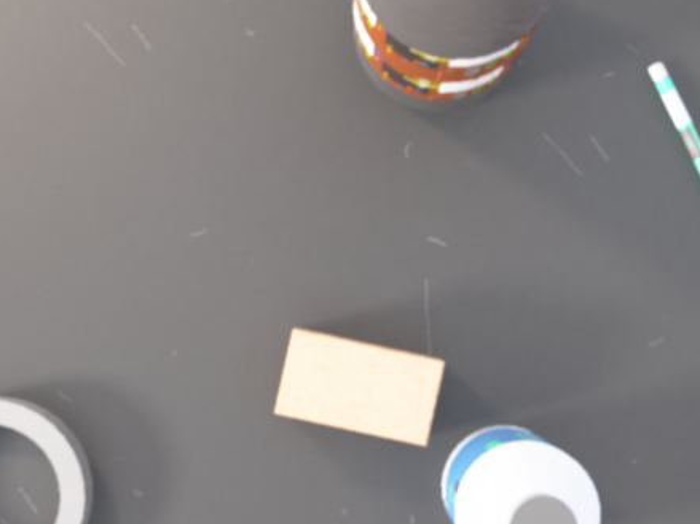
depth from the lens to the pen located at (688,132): 762 millimetres
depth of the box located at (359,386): 711 millimetres
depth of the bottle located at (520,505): 604 millimetres
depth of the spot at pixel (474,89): 714 millimetres
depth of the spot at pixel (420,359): 711 millimetres
